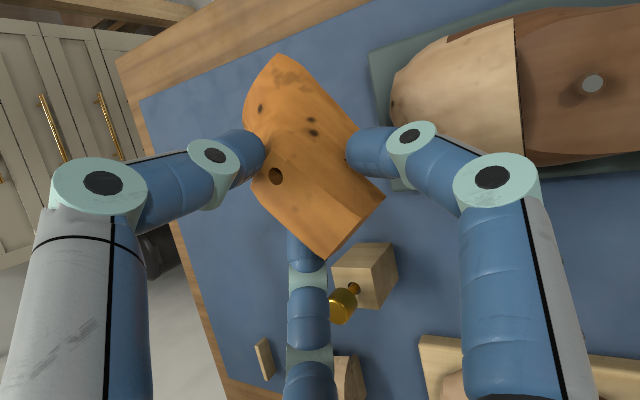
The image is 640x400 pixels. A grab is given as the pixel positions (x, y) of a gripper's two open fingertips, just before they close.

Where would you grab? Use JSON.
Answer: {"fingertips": [[253, 354], [286, 362]]}

